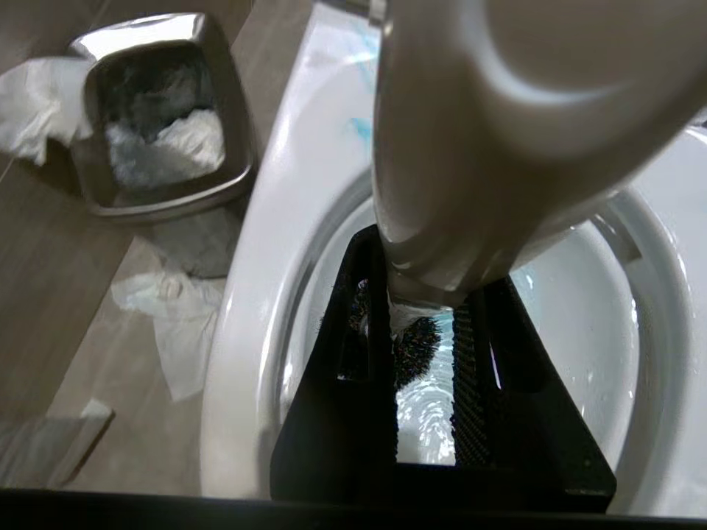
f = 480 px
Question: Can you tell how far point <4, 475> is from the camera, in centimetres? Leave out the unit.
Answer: 52.4

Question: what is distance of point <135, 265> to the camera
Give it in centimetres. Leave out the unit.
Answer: 75.9

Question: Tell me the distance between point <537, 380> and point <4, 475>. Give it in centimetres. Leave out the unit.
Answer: 63.8

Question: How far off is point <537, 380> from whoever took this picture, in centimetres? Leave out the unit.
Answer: 8.3

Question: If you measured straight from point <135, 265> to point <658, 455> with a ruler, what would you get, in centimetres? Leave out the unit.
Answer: 72.2

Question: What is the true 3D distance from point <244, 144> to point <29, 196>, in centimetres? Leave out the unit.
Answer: 26.7

